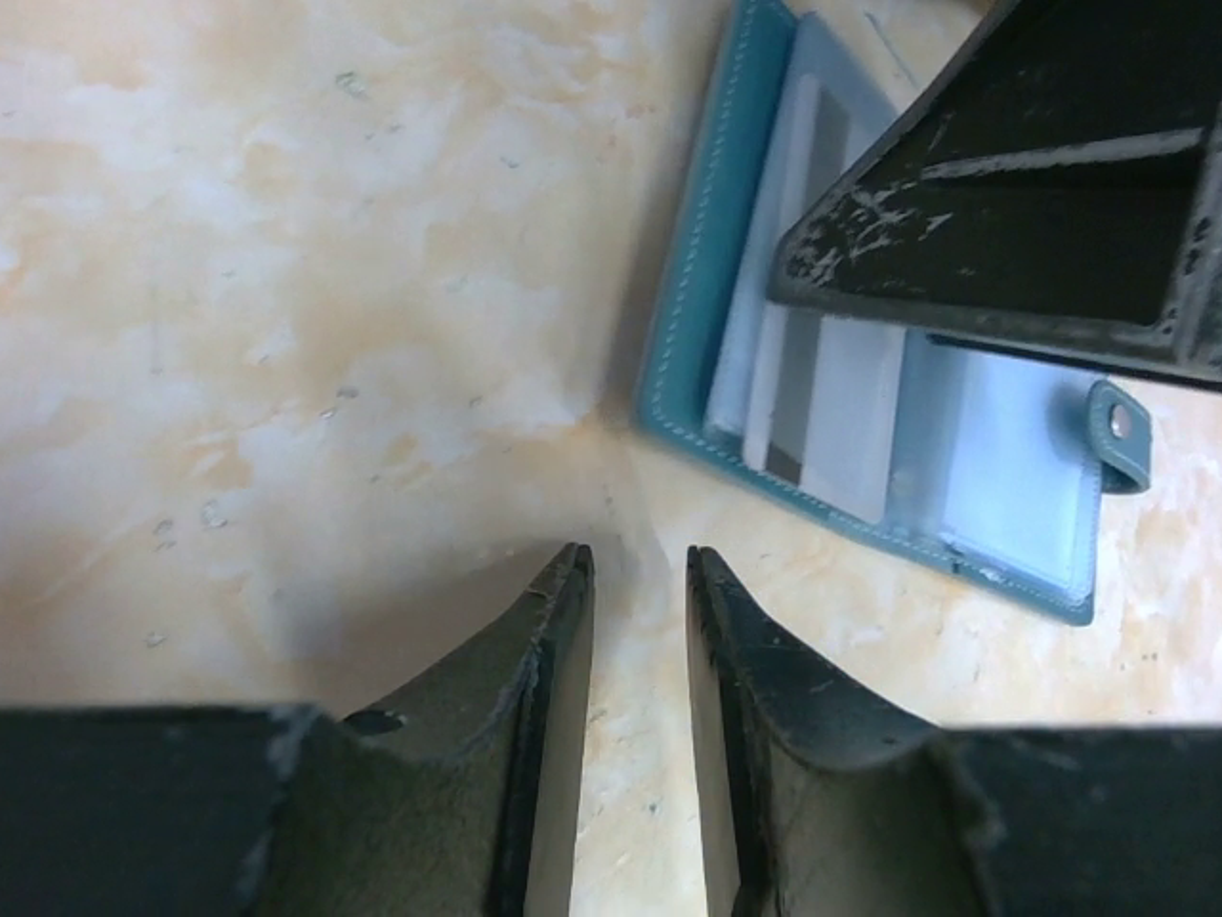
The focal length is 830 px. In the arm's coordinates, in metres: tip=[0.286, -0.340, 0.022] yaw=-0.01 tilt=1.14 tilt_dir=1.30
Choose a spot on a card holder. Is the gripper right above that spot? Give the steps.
Card holder: pixel (1011, 434)
Where the gripper would land: (608, 569)
Offset right in the picture ≈ 0.108 m
Offset up in the picture ≈ 0.036 m
Picture right, in the arm's axes = (cos(yaw), sin(yaw)) = (cos(-0.01), sin(-0.01)) = (1.000, -0.010)
Picture up, in the arm's axes = (-sin(yaw), cos(yaw)) = (0.010, 1.000)
Move = offset right × picture right + offset up × picture up = 0.108 × (1.000, -0.010) + 0.036 × (0.010, 1.000) = (0.108, 0.035) m
Target = tip + move = (0.286, -0.340) + (0.108, 0.035) = (0.394, -0.305) m
Length of the move = √(0.108² + 0.035²) = 0.114 m
Lined up (within 0.02 m)? 0.114 ≥ 0.02, so no
